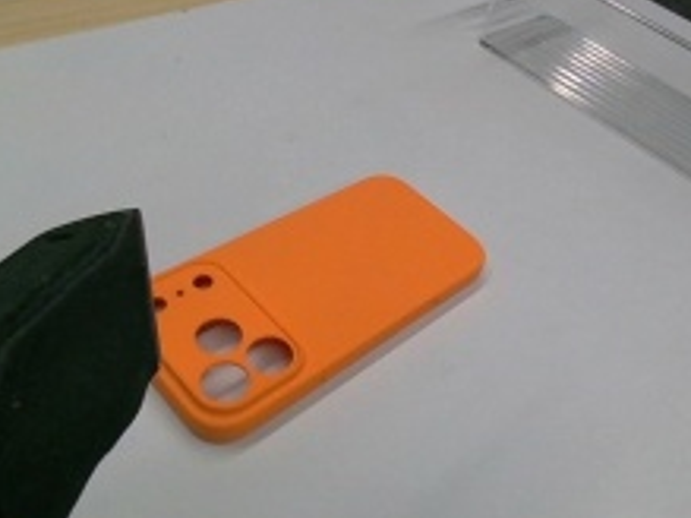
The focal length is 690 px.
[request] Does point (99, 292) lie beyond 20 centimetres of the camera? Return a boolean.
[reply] False
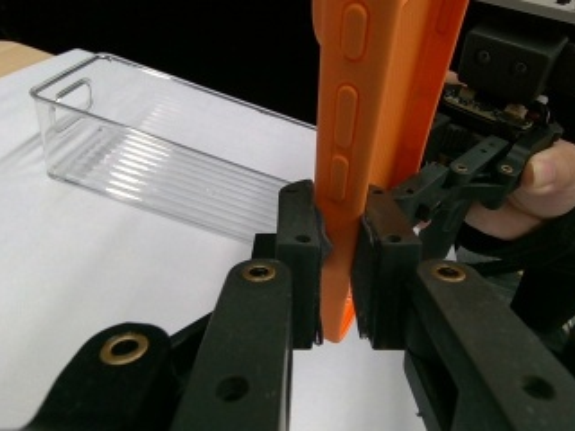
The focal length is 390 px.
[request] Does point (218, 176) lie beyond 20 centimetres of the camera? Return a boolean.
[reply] True
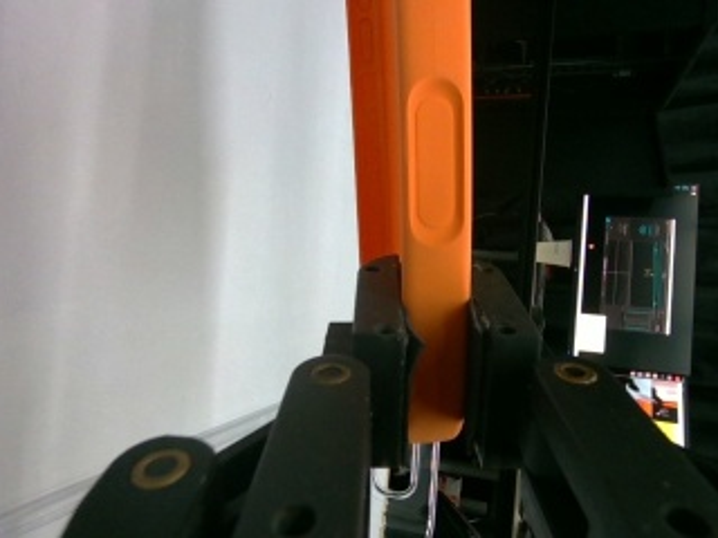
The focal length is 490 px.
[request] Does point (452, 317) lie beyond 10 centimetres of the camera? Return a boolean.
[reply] False
